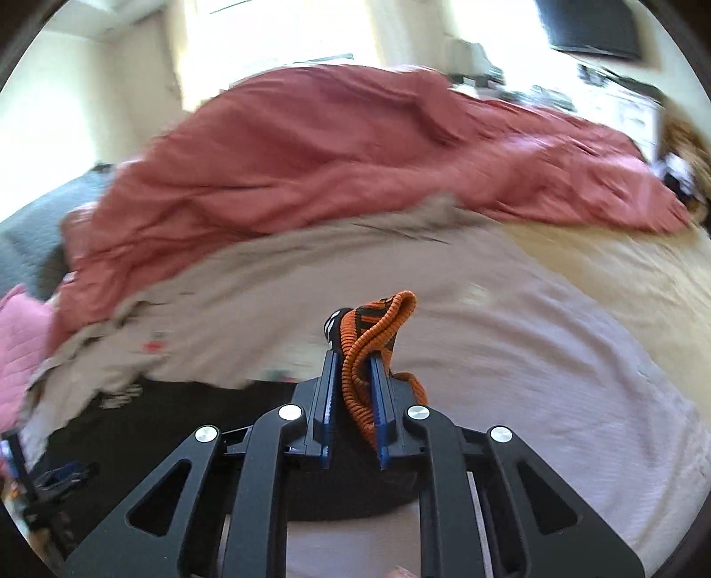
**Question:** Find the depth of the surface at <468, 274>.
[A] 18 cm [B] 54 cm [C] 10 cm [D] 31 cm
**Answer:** D

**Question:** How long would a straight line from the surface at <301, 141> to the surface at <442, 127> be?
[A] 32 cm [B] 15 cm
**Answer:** A

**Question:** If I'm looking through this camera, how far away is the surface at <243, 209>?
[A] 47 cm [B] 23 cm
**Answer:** A

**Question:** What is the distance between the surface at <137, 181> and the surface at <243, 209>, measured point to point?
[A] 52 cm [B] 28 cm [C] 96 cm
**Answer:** B

